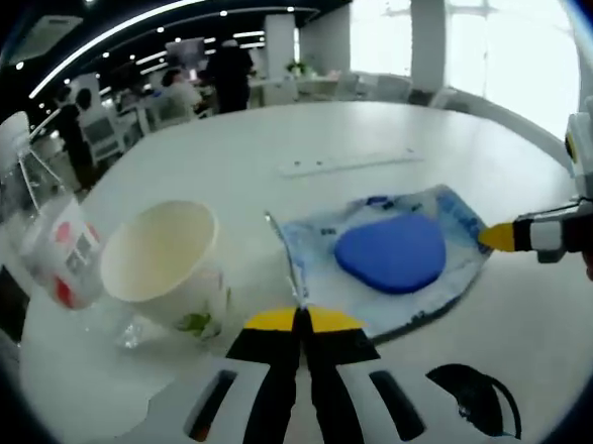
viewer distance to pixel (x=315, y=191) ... 26 cm.
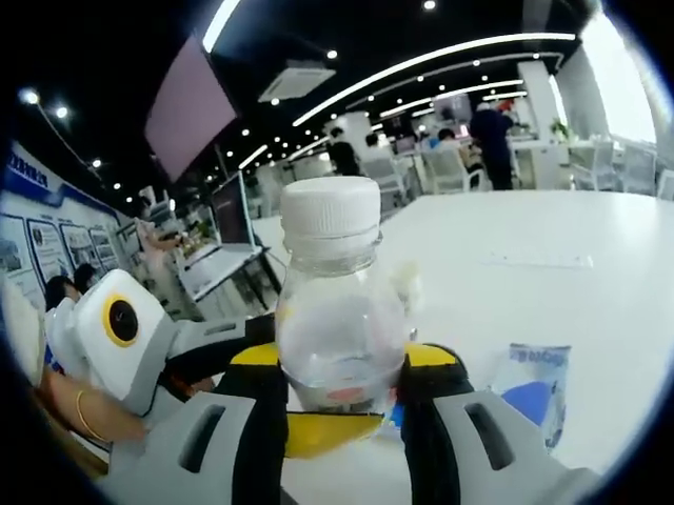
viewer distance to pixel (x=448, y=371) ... 7 cm.
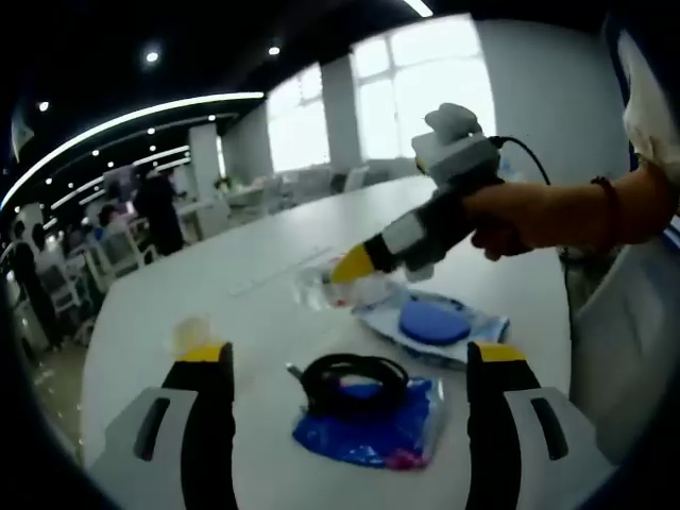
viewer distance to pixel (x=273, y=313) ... 36 cm.
